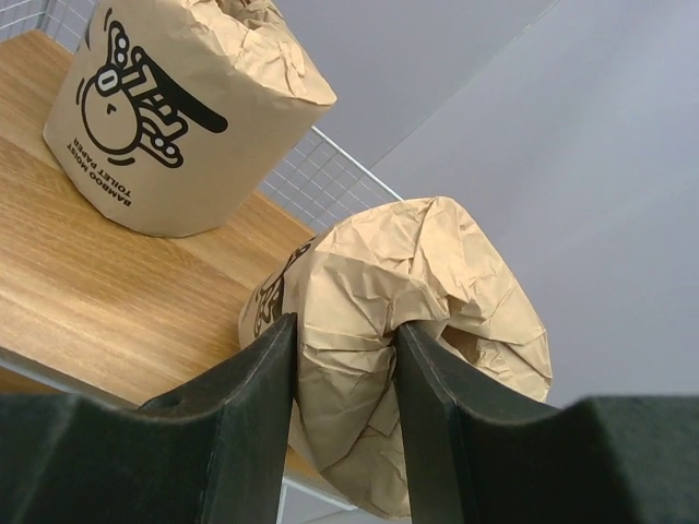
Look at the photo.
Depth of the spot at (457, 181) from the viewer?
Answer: about 489 millimetres
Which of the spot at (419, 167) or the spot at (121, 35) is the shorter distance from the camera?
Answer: the spot at (121, 35)
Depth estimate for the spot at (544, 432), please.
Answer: about 41 millimetres
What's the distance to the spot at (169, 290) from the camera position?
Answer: about 226 millimetres
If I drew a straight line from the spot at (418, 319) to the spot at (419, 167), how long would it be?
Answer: about 429 millimetres
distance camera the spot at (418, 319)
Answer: about 129 millimetres
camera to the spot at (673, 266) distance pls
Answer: about 337 millimetres
